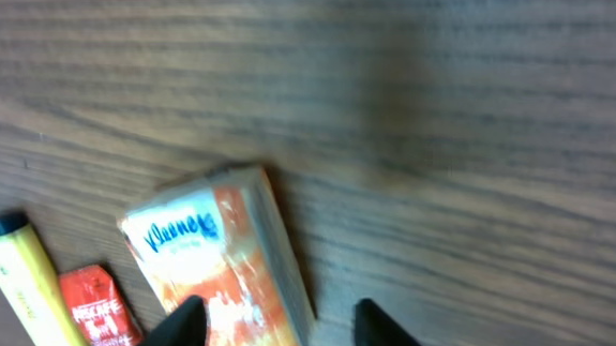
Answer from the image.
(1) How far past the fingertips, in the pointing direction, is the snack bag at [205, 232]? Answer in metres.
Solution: 0.019
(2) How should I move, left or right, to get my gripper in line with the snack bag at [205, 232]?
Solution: left
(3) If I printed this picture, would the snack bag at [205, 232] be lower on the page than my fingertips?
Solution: no
